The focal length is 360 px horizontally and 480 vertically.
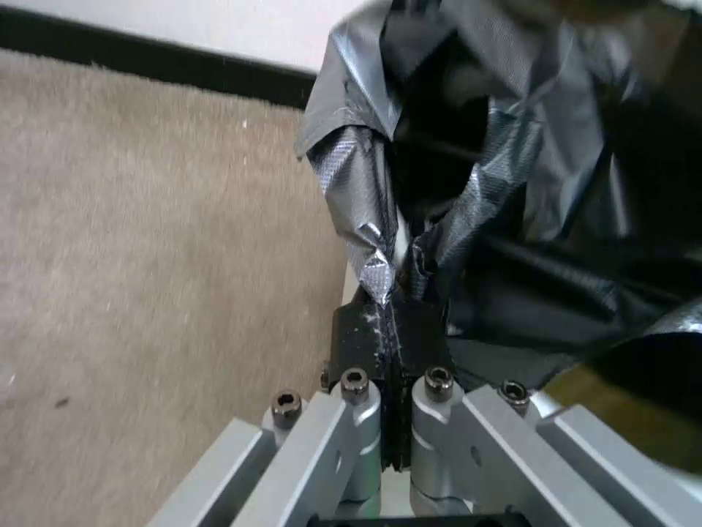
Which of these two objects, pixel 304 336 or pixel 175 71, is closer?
pixel 304 336

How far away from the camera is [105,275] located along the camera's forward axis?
412 millimetres

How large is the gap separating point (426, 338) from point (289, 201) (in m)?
0.412

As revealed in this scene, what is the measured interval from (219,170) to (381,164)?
0.418m

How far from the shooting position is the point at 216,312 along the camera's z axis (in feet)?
1.369

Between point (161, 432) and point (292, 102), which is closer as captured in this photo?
point (161, 432)

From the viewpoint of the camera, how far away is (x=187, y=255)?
44.2cm

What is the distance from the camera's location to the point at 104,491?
1.070ft

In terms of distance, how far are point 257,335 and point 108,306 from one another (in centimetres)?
16.7

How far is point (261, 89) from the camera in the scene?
1.858ft

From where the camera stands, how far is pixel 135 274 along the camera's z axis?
41.9cm

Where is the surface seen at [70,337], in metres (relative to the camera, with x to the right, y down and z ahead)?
(-0.300, 0.055, 0.378)

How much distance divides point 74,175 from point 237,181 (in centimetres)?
20.6

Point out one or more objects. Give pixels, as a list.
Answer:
- trash bag (512, 220)

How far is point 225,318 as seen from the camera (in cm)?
41.7

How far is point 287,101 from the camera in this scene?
0.580 m

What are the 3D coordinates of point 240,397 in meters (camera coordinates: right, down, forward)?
(-0.119, 0.103, 0.383)

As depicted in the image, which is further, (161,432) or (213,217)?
(213,217)
